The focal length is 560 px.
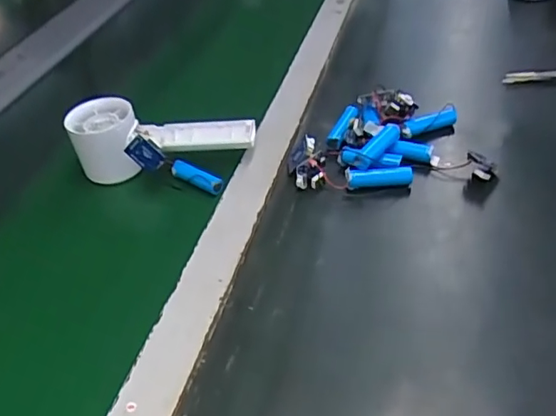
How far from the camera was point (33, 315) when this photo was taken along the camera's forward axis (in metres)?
0.519

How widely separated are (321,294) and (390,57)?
456 millimetres

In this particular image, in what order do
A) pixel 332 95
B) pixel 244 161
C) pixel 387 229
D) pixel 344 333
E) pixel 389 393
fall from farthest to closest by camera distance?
pixel 332 95 → pixel 244 161 → pixel 387 229 → pixel 344 333 → pixel 389 393

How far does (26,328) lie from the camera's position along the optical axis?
520mm

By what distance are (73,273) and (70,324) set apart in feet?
0.160

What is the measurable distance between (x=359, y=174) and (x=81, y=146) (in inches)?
9.32

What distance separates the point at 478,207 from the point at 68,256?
35.9 cm

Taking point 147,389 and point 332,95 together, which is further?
point 332,95

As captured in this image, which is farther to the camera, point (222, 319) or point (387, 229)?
point (387, 229)

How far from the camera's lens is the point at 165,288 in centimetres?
52.1

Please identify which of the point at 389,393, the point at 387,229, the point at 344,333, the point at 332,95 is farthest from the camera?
the point at 332,95

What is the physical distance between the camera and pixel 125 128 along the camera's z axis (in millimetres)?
479

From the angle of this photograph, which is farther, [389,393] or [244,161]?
[244,161]

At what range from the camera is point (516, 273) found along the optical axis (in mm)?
373

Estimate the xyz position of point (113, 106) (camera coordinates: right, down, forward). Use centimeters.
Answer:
(-14.3, -8.8, 48.8)

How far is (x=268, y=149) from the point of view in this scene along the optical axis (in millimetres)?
494

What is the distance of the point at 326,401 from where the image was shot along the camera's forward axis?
0.315m

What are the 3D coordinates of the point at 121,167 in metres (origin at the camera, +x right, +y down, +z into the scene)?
(-0.135, -0.035, 0.484)

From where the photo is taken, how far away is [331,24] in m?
0.700

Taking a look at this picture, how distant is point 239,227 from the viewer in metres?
0.431

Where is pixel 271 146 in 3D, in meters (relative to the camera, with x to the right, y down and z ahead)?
(-0.005, -0.055, 0.499)

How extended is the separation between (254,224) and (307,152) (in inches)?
3.06

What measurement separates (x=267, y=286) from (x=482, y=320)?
13.7 centimetres
